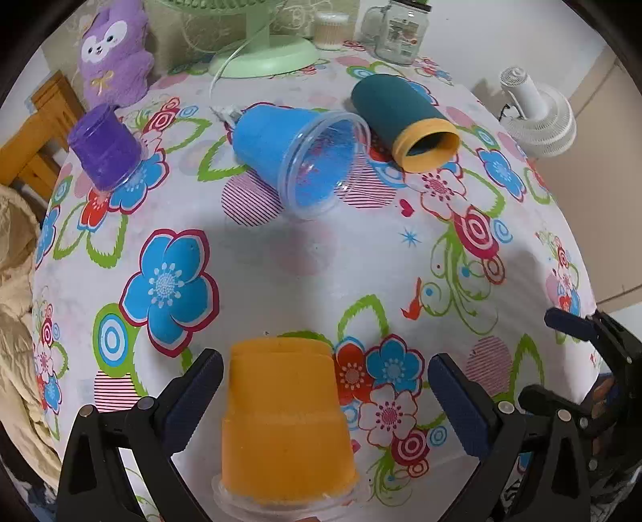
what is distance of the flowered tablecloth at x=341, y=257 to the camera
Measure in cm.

That's 17.0 centimeters.

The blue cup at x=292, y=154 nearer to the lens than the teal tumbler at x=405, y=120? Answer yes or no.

Yes

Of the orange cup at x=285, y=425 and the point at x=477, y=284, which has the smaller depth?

The orange cup at x=285, y=425 sits closer.

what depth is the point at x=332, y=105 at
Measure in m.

It's roughly 0.225 meters from the lens.

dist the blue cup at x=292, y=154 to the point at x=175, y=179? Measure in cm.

They're about 13.3 centimeters apart.

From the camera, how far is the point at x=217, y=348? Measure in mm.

It's roughly 144 millimeters from the lens.

